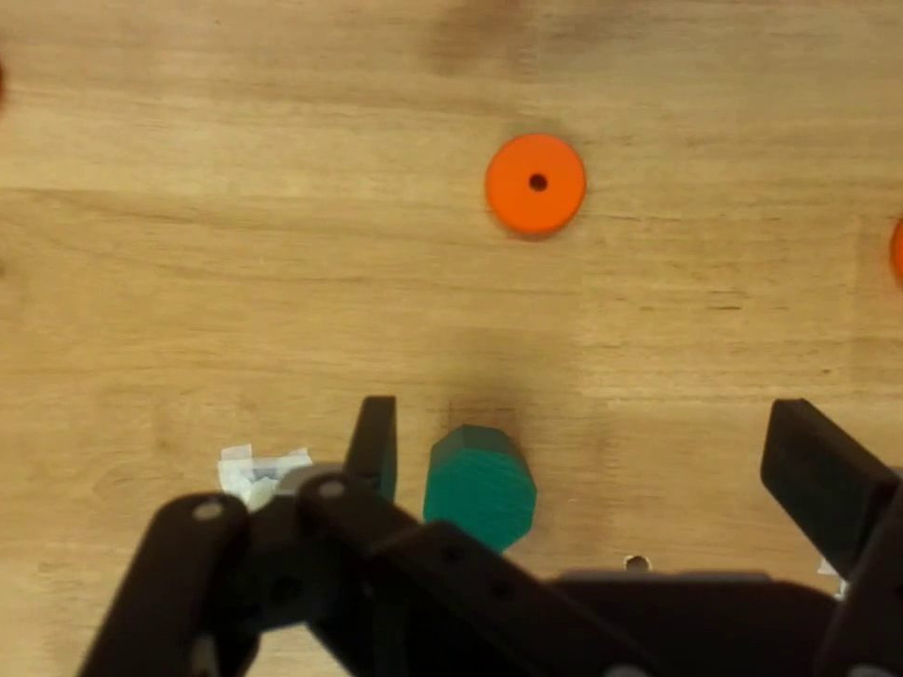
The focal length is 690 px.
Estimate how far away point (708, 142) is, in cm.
26.5
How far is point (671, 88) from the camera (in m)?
0.263
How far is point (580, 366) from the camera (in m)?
0.276
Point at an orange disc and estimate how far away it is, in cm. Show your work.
Location: (537, 172)
Opposite edges: (535, 134), (535, 235)
Apparent span = 235 - 134 = 101 px
Actual span ≈ 3.7 cm
Depth = focal length * actual span / apparent span = 690 * 3.7 / 101 = 25.3 cm
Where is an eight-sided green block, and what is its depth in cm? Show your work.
Location: (479, 478)
Opposite edges: (427, 478), (536, 497)
Apparent span = sqrt((536 - 427)^2 + (497 - 478)^2) = 111 px
Actual span ≈ 3.7 cm
Depth = focal length * actual span / apparent span = 690 * 3.7 / 111 = 23.0 cm
